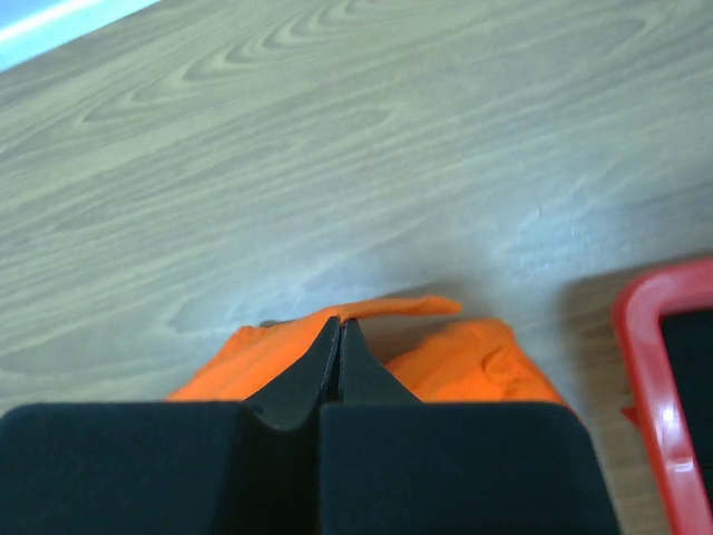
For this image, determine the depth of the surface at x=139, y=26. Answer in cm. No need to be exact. 33
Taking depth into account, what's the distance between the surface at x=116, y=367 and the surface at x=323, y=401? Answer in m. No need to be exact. 0.30
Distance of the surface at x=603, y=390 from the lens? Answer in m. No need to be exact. 0.25
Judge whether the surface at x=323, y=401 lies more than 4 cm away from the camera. yes
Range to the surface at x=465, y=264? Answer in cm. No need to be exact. 27
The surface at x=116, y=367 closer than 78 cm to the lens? yes
